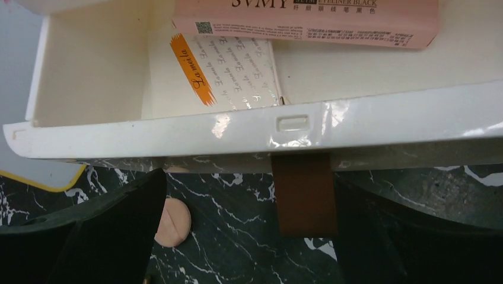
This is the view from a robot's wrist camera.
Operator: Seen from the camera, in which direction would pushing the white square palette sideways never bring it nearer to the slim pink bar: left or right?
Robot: left
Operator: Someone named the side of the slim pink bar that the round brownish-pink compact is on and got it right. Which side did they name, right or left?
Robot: left
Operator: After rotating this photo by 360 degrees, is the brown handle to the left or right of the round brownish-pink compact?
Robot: right
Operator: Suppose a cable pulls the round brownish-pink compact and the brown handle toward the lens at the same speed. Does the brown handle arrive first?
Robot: yes
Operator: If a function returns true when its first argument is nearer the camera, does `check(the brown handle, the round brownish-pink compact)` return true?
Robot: yes
